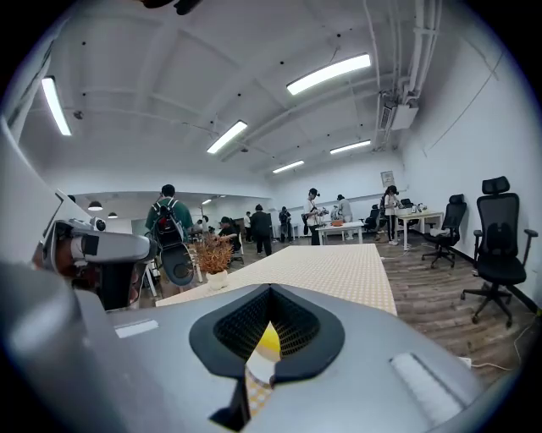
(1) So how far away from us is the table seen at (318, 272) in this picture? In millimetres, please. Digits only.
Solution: 617
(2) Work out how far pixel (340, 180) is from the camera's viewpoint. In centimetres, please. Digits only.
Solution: 438.0
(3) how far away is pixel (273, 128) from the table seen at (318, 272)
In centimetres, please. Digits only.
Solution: 341.9
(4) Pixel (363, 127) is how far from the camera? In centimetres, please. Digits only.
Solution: 276.0
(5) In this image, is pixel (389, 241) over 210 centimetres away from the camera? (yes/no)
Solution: yes
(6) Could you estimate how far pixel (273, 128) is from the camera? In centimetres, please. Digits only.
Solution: 288.1
